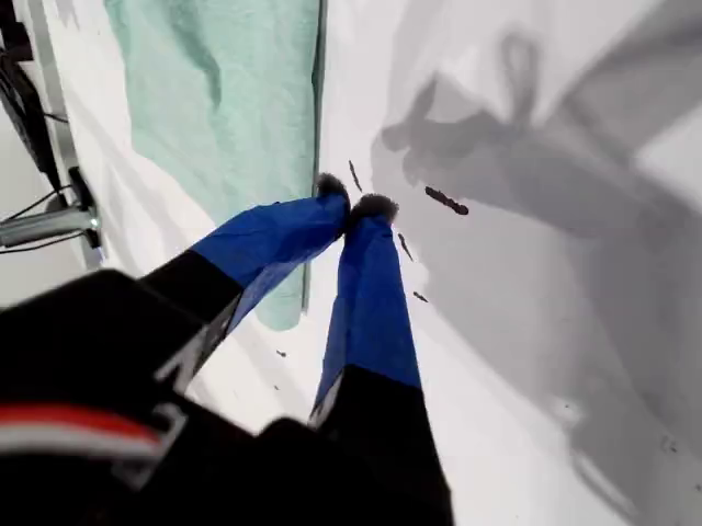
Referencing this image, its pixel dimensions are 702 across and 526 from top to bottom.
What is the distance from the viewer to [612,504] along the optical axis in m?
0.167

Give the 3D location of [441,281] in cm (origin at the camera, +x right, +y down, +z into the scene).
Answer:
(3.3, 0.6, 19.1)

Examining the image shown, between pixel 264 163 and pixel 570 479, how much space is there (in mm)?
172

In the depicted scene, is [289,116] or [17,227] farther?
[17,227]

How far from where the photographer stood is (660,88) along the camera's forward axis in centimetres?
11.4

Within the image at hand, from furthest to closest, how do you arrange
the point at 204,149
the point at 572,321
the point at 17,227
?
the point at 17,227 → the point at 204,149 → the point at 572,321

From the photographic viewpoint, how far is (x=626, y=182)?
127mm

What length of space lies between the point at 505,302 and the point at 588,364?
30mm

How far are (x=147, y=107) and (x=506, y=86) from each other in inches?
9.81

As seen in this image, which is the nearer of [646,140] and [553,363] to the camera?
[646,140]

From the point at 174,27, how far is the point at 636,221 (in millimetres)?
216

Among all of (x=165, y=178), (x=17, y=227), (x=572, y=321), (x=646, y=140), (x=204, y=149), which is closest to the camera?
(x=646, y=140)

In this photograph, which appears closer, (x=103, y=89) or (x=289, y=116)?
(x=289, y=116)

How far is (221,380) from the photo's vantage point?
47.7cm

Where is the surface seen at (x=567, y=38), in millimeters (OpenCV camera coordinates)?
(51, -52, 125)

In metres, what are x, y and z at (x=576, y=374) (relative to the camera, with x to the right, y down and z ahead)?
(0.068, 0.033, 0.160)

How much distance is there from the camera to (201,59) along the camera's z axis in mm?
245

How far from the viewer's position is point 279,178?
0.236 metres

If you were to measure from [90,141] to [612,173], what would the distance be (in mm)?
514

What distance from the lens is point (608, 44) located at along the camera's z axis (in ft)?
0.390

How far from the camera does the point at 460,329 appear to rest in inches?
7.64

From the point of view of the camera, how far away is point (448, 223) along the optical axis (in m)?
0.177

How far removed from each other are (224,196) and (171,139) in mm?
58
